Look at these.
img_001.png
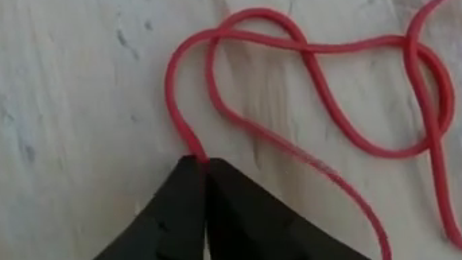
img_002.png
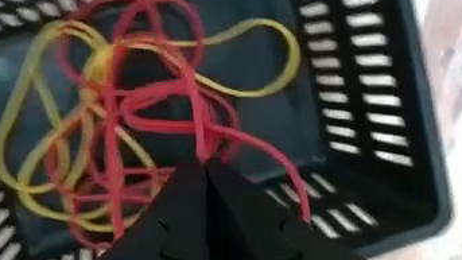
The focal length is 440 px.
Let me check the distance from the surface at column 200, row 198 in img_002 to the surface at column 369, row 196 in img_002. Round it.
10 centimetres.

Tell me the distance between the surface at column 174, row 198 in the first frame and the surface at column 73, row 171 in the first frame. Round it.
4 centimetres.

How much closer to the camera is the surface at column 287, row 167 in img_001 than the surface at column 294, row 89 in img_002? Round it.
7 centimetres.

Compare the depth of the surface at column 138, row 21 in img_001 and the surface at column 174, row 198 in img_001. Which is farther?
The surface at column 138, row 21 in img_001.

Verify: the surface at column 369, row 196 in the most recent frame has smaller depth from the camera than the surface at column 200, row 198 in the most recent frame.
No.

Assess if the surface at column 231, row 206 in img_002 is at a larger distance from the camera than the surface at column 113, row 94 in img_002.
No.

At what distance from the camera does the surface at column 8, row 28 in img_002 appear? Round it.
15 centimetres.

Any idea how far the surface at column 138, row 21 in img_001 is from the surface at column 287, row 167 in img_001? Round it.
5 centimetres.

